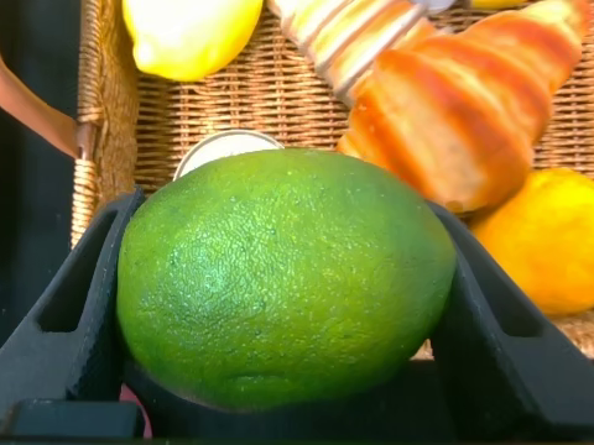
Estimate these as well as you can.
- gripper opening for the round green citrus fruit: 7.3 centimeters
- the croissant vs the round green citrus fruit nearer: the round green citrus fruit
